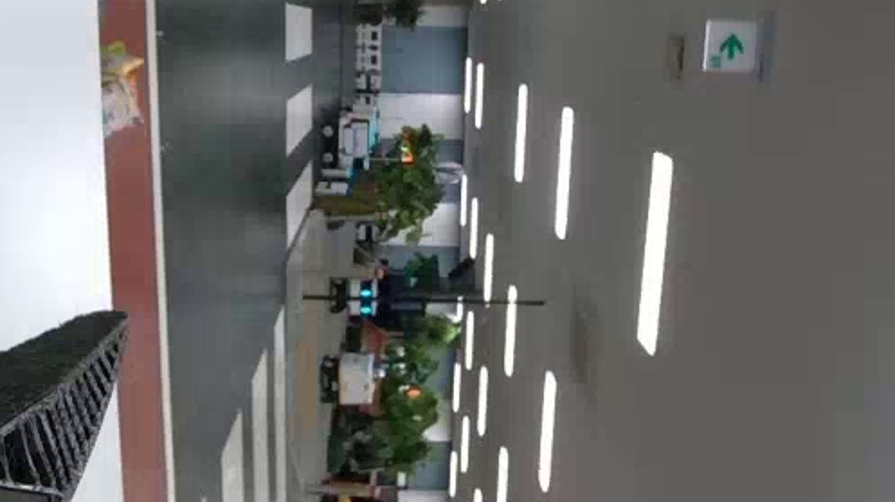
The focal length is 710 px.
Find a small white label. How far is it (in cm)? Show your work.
Position in the image: (733, 40)
Edges: (705, 46), (759, 46)
Size in the image = 759 - 705 = 54 px
Physical size ≈ 23.6 cm
Distance from the camera = focal length · physical size / size in the image = 710 · 23.6 / 54 = 310.3 cm
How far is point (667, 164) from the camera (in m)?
4.187
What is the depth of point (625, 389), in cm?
494.8
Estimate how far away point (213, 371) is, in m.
4.259
